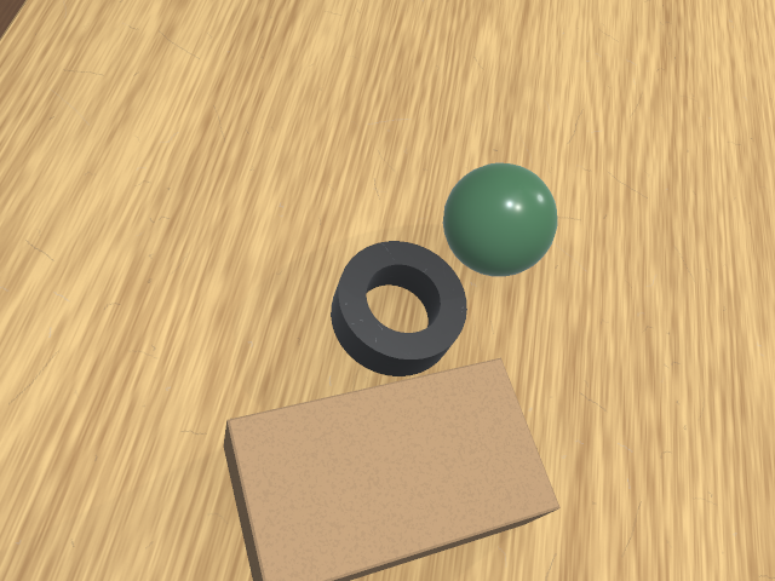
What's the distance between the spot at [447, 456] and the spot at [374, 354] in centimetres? 5.4
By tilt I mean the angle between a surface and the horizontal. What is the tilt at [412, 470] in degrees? 0
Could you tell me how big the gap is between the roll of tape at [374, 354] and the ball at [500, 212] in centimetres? 0.7
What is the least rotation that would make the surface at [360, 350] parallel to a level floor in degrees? 90
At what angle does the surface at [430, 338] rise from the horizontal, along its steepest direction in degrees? 0
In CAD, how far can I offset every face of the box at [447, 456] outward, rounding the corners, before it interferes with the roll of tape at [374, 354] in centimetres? 1.1
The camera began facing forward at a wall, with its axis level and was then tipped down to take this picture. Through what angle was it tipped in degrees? 59
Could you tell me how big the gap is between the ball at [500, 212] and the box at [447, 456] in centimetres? 4.6
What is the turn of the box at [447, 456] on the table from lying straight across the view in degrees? 18
